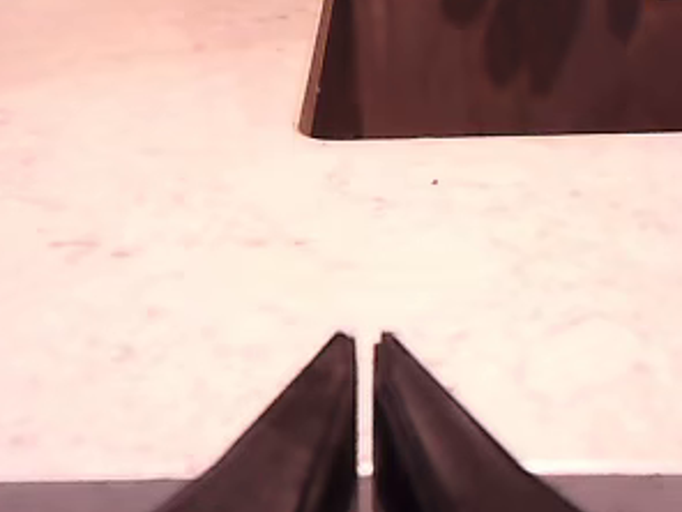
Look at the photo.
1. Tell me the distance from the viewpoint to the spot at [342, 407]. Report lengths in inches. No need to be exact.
4 in.
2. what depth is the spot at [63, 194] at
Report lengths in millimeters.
250 mm.
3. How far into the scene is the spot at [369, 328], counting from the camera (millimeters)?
198 mm.
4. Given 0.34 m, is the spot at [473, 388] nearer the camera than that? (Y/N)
Y.
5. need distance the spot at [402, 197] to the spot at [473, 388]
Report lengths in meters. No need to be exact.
0.07 m.
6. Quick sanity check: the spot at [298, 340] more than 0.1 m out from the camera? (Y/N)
Y.
